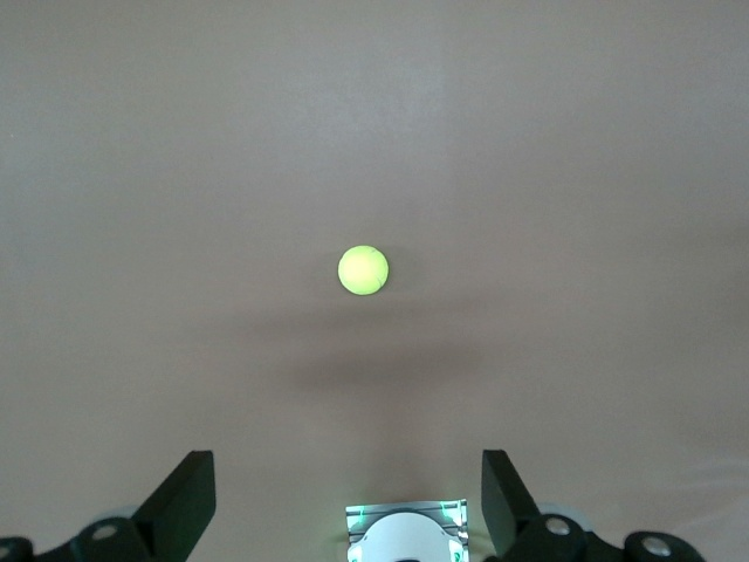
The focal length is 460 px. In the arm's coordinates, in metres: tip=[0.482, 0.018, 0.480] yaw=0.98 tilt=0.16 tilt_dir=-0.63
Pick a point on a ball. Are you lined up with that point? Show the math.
Ball: pixel (364, 271)
Where the gripper would land: (372, 249)
Gap right in the image ~ -0.010 m
Gap up in the image ~ -0.025 m
Image right, in the arm's axes = (cos(yaw), sin(yaw)) = (cos(0.98), sin(0.98)) = (0.557, 0.830)
Image up, in the arm's axes = (-sin(yaw), cos(yaw)) = (-0.830, 0.557)
Move = gap right * image right + gap up * image up = -0.010 * (0.557, 0.830) + (-0.025) * (-0.830, 0.557) = (0.015, -0.022) m
New position = tip + move = (0.482, 0.018) + (0.015, -0.022) = (0.497, -0.004) m
Distance to move = sqrt(0.015**2 + (-0.022)**2) = 0.027 m
Lined up (within 0.02 m)? 0.027 >= 0.02, so no
